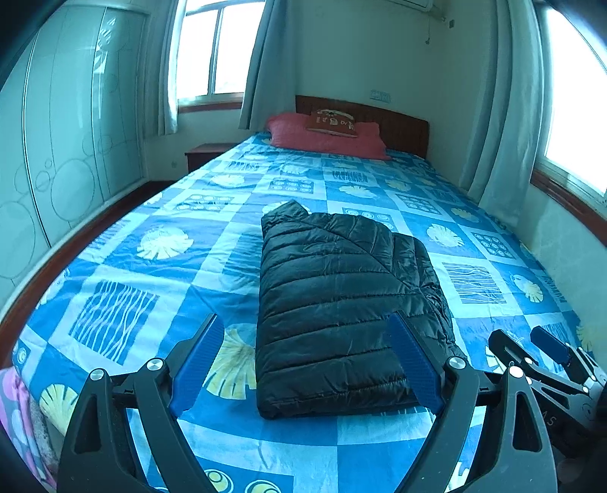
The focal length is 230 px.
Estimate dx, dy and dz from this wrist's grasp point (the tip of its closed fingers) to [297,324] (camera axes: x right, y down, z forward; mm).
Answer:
(-9, 44, 118)

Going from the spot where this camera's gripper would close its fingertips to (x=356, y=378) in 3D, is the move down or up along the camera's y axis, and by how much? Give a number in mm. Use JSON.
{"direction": "down", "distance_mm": 82}

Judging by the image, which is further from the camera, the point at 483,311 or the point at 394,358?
the point at 483,311

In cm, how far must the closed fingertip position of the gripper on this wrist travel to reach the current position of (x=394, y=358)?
13.2

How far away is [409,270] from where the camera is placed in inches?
12.92

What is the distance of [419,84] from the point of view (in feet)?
4.68

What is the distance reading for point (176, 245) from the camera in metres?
0.45

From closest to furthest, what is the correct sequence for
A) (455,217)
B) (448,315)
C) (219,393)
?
(219,393)
(448,315)
(455,217)

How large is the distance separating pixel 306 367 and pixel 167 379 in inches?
6.48

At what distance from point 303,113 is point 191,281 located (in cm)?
173.3

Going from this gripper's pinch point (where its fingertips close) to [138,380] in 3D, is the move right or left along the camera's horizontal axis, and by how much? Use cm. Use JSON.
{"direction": "left", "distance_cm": 5.8}

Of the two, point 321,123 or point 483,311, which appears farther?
point 321,123

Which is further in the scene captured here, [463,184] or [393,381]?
[463,184]

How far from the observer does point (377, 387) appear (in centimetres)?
18.4

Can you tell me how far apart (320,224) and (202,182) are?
0.60 meters

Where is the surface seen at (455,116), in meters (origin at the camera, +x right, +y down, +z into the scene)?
(1.039, -0.951, 1.157)

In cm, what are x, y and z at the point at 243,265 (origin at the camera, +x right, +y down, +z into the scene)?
(-11.8, 2.2, 42.9)

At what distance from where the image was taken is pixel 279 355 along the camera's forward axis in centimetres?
22.6

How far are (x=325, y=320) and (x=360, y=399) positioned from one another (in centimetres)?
9.4

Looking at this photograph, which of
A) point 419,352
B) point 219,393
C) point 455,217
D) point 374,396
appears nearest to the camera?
point 419,352

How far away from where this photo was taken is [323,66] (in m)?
1.44

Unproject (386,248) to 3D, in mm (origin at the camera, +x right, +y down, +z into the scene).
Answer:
(130, -8, 364)

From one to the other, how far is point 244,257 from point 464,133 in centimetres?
149.1

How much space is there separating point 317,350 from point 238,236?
1.159 feet

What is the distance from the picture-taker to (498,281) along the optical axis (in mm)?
463

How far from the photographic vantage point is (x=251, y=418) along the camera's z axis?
206 mm

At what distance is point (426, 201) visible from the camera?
34.28 inches
